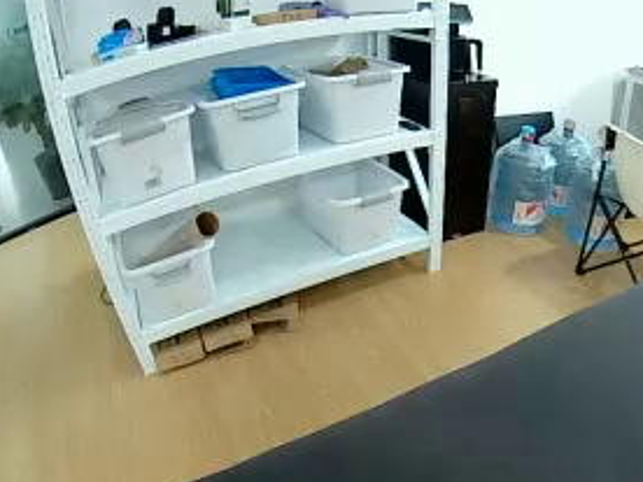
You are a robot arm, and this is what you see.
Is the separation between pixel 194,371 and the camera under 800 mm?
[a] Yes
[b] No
b
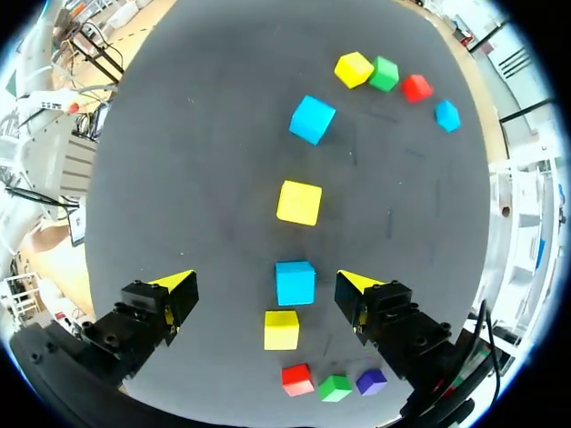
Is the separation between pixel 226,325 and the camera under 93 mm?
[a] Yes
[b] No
b
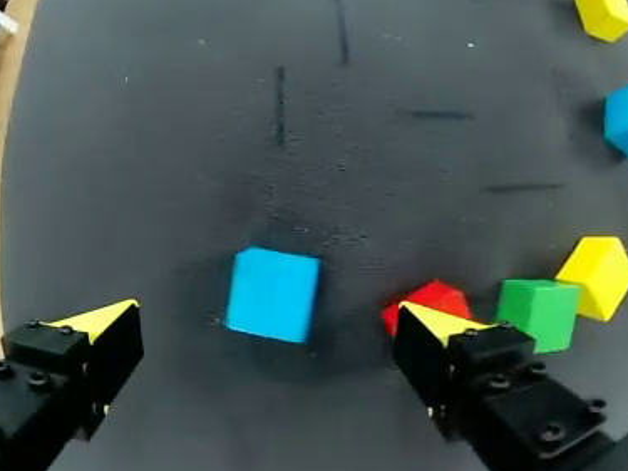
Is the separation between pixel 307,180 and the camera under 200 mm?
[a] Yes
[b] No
a
